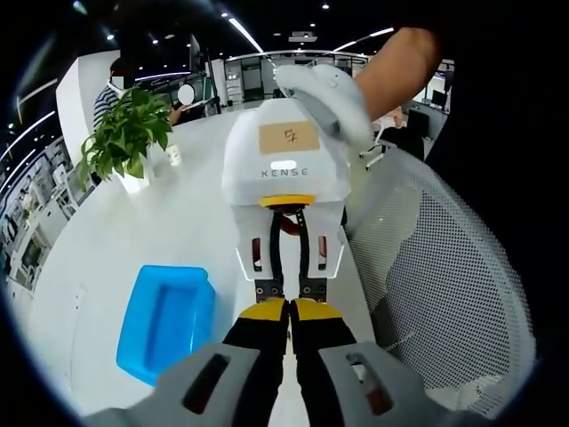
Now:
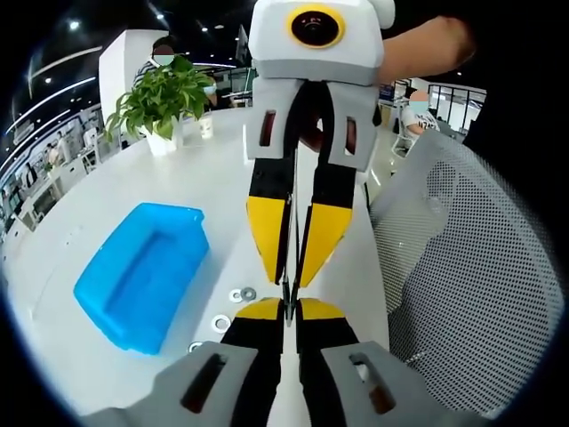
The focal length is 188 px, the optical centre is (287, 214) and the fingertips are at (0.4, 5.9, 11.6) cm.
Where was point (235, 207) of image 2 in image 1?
[226, 246]
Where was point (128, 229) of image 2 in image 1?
[141, 295]
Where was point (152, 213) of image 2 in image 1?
[157, 274]
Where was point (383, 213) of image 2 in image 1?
[358, 226]
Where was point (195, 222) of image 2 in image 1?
[201, 279]
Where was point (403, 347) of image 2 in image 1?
[386, 336]
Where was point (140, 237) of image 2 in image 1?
[153, 298]
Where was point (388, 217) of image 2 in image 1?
[362, 228]
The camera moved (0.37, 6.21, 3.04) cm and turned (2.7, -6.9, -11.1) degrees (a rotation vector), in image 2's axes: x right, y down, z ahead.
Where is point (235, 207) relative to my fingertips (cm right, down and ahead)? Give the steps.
Match in image 1: (226, 246)
Lens distortion: small
With the camera's turn undone = (226, 246) rotated by (-2.7, 6.9, 11.1) degrees = (244, 244)
Disparity in y = 244 - 207 = 37 px
Pixels from centre = 244 - 214 = 30 px
Depth = (focal length * move down - pixels from centre * move ahead) / disparity = (188 * 6.21 - 30 * 3.04) / 37 = (1167.48 - 91.2) / 37 = 1076.28 / 37 = 29.1 cm
Right of the camera ~ -8.4 cm
Down from the camera ~ -1.1 cm
From the fingertips = (right, down, depth) - fingertips = (-8.4, -1.1, 29.1) - (0.4, 5.9, 11.6) = (-8.8, -7.0, 17.5) cm
Between the fingers? no
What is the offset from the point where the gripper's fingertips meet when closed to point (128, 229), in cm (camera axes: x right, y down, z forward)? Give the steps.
Match in image 1: (141, 295)
Lens distortion: too large to triangulate
Estimated depth ~ 18.3 cm
Right of the camera ~ -21.3 cm
Down from the camera ~ 2.1 cm
From the fingertips = (right, down, depth) - fingertips = (-21.3, 2.1, 18.3) - (0.4, 5.9, 11.6) = (-21.7, -3.8, 6.7) cm
Between the fingers? no
